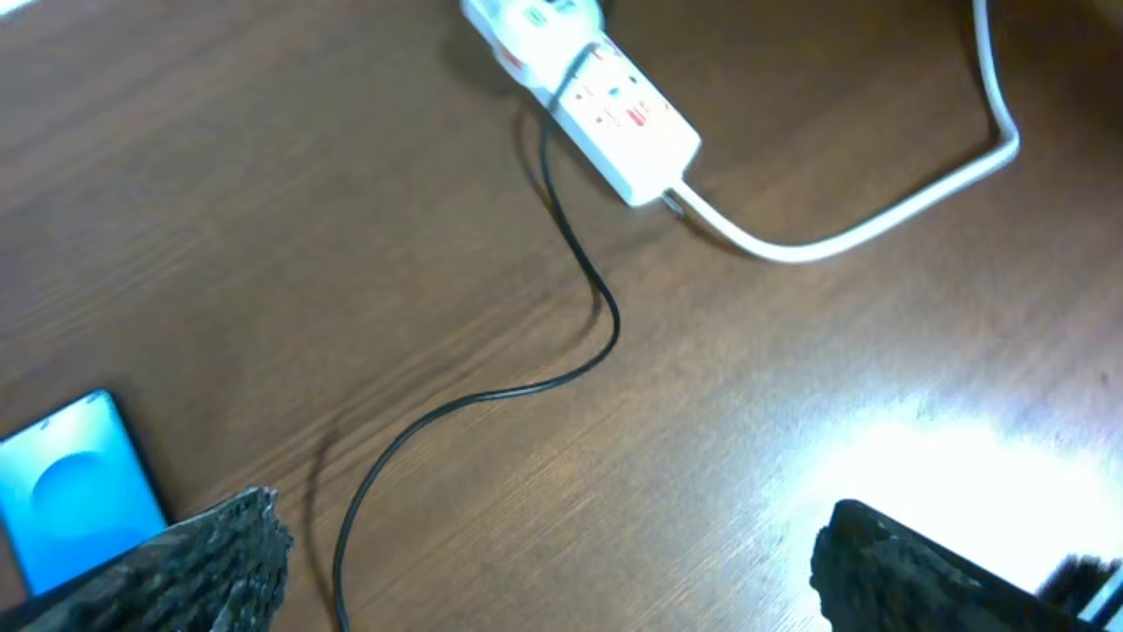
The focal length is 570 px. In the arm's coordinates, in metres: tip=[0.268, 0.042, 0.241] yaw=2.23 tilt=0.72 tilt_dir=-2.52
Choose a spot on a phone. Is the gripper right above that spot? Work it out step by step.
Phone: at (79, 506)
Going straight down, the gripper lands at: (541, 498)
Error right in the picture ≈ -0.259 m
Error up in the picture ≈ -0.007 m
Picture right, in the arm's axes = (cos(yaw), sin(yaw)) = (cos(2.23), sin(2.23)) = (-0.612, 0.790)
Picture up, in the arm's axes = (-sin(yaw), cos(yaw)) = (-0.790, -0.612)
Move = error right · picture right + error up · picture up = -0.259 · (-0.612, 0.790) + (-0.007) · (-0.790, -0.612) = (0.164, -0.200) m
New position = tip + move = (0.268, 0.042) + (0.164, -0.200) = (0.432, -0.158) m
Length of the move = √(0.164² + (-0.200)²) = 0.259 m
Lined up (within 0.02 m)? 0.259 ≥ 0.02, so no
